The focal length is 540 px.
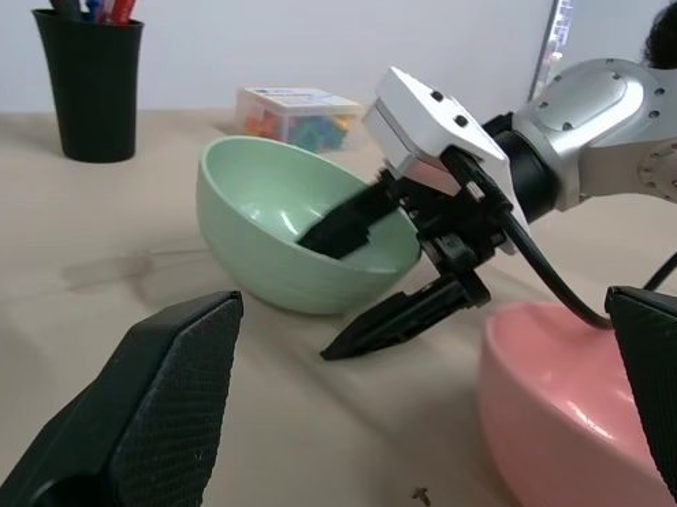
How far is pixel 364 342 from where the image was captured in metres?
0.268

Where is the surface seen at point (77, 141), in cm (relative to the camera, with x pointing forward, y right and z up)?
(50.0, -23.1, 10.0)

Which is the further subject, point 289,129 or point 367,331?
point 289,129

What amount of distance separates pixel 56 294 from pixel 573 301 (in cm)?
26.5

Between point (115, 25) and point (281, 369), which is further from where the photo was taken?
point (115, 25)

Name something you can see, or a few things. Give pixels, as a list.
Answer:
- green bowl [260,211]

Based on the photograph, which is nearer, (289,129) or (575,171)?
(575,171)

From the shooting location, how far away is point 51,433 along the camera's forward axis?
0.063 m

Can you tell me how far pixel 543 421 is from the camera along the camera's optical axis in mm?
155

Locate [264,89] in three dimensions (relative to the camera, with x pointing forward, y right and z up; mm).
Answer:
(637, -84, 190)

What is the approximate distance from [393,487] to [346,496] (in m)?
0.018

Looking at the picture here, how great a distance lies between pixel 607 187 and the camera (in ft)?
0.873

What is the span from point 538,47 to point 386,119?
1.066 metres

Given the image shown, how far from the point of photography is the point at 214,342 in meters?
0.089

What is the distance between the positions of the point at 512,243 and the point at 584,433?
120 mm

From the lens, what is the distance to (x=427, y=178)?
0.234 m

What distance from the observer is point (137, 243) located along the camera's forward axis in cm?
36.7

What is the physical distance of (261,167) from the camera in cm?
35.1
